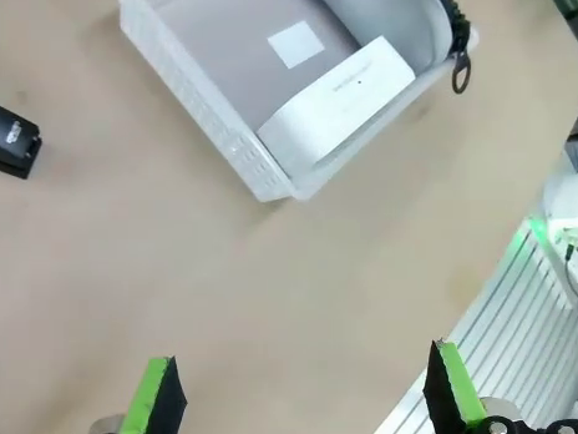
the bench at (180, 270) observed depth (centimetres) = 34.0
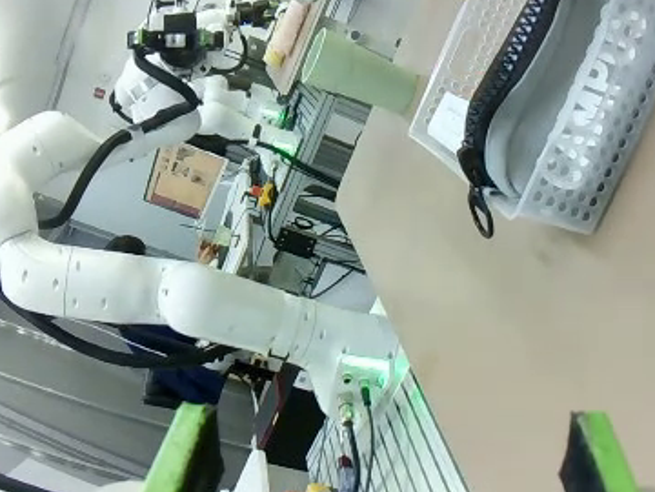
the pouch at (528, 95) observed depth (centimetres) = 45.2
